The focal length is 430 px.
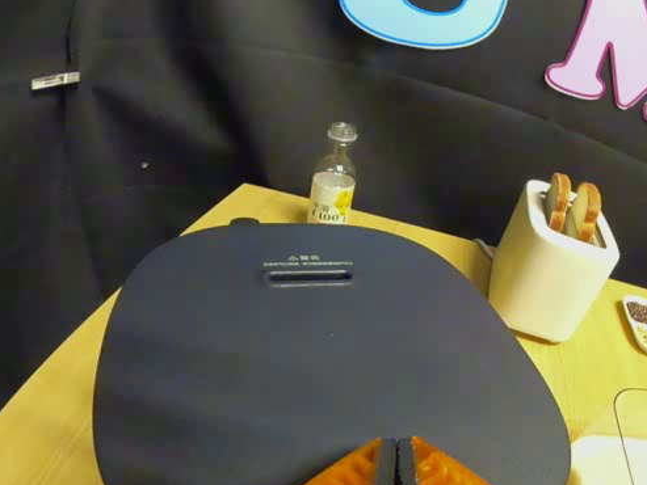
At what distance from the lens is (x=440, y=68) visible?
595mm

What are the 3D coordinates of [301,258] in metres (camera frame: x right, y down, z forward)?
(-0.013, 0.011, 0.242)

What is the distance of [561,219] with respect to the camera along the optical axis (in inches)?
18.06

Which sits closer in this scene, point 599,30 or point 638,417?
point 638,417

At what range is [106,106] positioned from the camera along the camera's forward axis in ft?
2.424

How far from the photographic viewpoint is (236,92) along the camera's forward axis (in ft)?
2.298

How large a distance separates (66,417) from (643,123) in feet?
2.973

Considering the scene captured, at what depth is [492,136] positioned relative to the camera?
0.621 metres

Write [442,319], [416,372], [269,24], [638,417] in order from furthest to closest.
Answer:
[269,24]
[638,417]
[442,319]
[416,372]

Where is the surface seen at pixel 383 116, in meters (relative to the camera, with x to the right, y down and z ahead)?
(0.093, -0.239, 0.659)

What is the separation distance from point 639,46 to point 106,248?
3.676 ft

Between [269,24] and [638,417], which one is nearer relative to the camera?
[638,417]

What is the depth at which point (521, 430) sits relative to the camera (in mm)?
153

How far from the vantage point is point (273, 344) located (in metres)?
0.190

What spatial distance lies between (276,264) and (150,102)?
0.673m

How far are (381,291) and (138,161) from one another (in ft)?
2.447

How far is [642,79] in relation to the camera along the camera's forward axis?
19.17 inches

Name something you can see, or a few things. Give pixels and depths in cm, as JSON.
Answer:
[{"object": "dark rice cooker", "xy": [305, 362], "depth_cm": 18.2}, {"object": "white rice box", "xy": [646, 467], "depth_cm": 26.6}]
